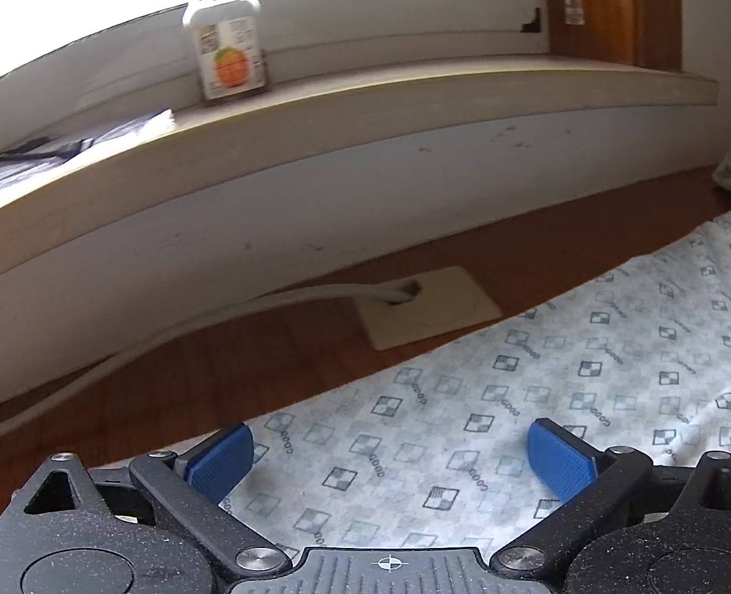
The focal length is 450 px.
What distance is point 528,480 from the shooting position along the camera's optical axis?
0.441 ft

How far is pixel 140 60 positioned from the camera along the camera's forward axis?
248 millimetres

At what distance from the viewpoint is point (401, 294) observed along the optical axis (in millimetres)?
243

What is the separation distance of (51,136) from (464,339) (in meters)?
0.297

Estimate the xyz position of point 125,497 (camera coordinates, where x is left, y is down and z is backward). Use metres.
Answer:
(0.056, 0.045, -0.086)

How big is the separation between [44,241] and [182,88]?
16.2 centimetres

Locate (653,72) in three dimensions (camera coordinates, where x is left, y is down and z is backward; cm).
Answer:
(-22.2, -18.0, -26.7)

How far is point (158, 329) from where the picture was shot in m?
0.242

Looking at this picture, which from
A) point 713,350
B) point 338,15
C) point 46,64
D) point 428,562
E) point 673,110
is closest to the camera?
point 428,562

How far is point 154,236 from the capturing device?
0.722ft

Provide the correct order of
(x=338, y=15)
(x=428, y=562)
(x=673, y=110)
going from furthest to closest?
(x=673, y=110) → (x=338, y=15) → (x=428, y=562)

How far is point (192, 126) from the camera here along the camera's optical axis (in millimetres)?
173

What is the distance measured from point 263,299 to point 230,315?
33mm

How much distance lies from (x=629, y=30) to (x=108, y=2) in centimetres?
41.0

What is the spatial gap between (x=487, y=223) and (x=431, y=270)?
7.4 cm

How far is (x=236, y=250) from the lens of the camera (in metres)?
0.245

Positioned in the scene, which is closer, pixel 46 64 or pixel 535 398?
pixel 535 398

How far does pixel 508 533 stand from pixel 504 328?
0.106 metres

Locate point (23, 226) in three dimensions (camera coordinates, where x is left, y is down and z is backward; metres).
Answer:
(0.150, -0.033, -0.152)

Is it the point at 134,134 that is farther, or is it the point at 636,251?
the point at 636,251

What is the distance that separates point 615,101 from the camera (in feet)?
0.845

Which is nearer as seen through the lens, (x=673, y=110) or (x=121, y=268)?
(x=121, y=268)

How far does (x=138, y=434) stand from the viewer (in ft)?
0.598
